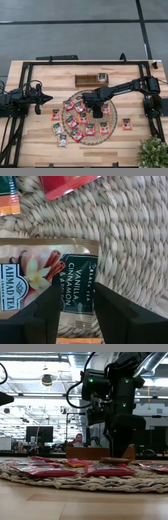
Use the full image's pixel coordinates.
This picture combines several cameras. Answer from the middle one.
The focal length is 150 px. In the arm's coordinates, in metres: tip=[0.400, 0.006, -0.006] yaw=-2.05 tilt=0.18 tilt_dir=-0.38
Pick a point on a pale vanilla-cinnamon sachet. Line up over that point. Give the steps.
Pale vanilla-cinnamon sachet: at (36, 277)
Going straight down, the gripper lands at: (77, 286)
Offset right in the picture: about -0.026 m
Offset up in the picture: about 0.010 m
Picture right, in the arm's axes = (cos(yaw), sin(yaw)) = (cos(-2.05), sin(-2.05)) = (-0.461, -0.887)
Picture up, in the arm's axes = (-sin(yaw), cos(yaw)) = (0.887, -0.461)
Move = offset right * picture right + offset up * picture up = -0.026 * (-0.461, -0.887) + 0.010 * (0.887, -0.461) = (0.021, 0.018) m
Goal = tip + move = (0.400, 0.006) + (0.021, 0.018) = (0.421, 0.024) m
Length of the move = sqrt(0.021^2 + 0.018^2) = 0.028 m
Lined up already (within 0.02 m)? 0.028 >= 0.02, so no
